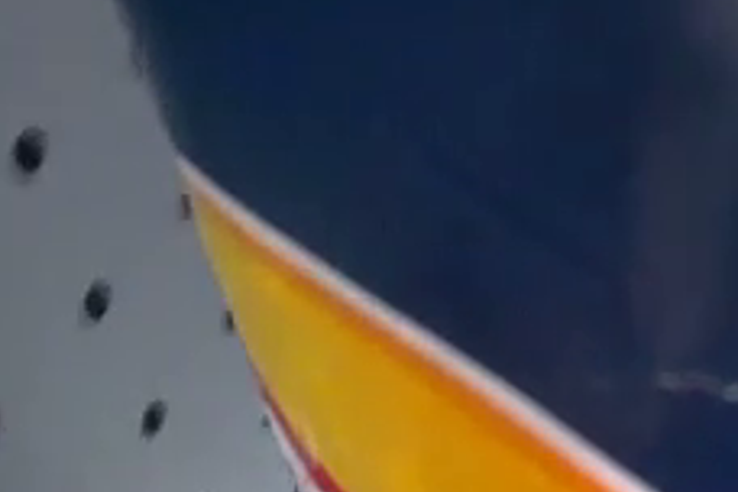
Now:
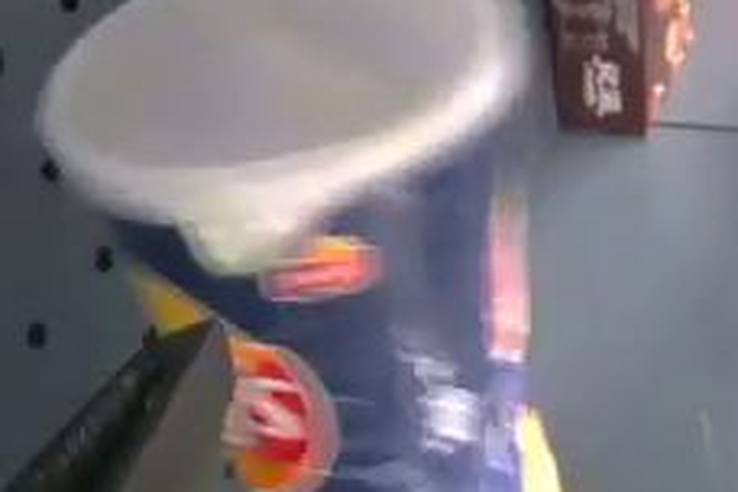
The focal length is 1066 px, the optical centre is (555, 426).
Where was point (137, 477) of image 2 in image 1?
on the gripper
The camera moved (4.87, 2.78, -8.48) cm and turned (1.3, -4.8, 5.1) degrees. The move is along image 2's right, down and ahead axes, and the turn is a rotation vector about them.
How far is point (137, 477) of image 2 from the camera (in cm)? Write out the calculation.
In image 1: it moves with the camera, so can't triangulate
Depth by eye ≈ 9.9 cm
